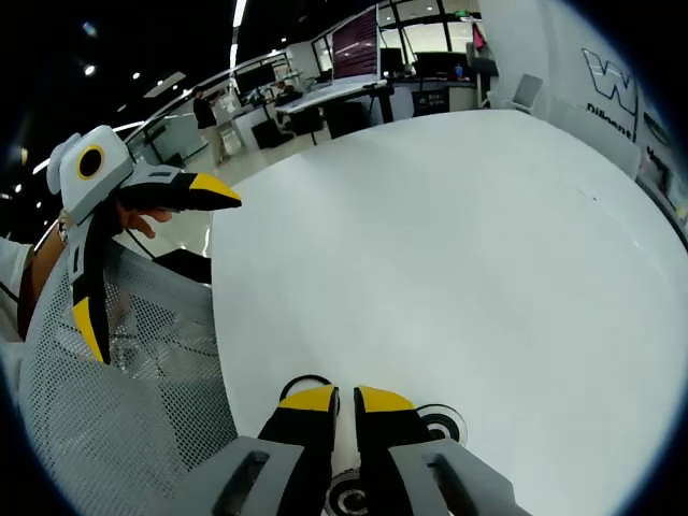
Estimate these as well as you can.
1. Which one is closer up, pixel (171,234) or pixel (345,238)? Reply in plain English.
It looks like pixel (345,238) is nearer.
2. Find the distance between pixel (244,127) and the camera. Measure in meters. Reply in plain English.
It's 2.64 metres away.
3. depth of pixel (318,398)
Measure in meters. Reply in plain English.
Approximately 0.09 metres.
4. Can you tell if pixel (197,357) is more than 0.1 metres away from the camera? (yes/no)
Yes
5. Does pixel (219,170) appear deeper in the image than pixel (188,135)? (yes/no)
No
